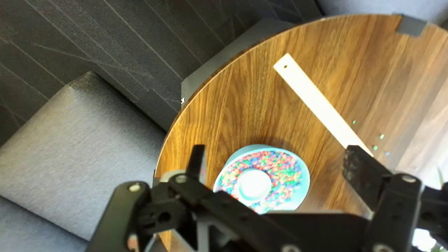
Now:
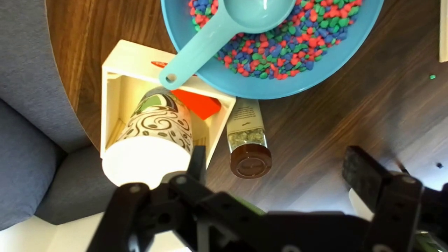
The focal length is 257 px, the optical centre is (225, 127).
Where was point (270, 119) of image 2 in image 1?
hidden
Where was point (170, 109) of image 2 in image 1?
hidden
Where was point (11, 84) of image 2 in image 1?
[80, 220]
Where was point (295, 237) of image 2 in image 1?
on the gripper
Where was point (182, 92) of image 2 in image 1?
hidden
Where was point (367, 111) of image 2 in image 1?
[336, 198]
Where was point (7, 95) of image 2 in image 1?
[78, 229]
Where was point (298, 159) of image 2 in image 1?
hidden
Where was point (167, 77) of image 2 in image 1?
hidden
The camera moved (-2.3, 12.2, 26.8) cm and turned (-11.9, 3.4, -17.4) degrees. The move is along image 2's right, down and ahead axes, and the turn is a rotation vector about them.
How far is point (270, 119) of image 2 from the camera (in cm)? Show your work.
Same point in image 1: hidden, so can't triangulate
Estimated depth ≈ 36.3 cm
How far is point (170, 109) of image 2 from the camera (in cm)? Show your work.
Same point in image 1: hidden, so can't triangulate
Estimated depth ≈ 27.2 cm
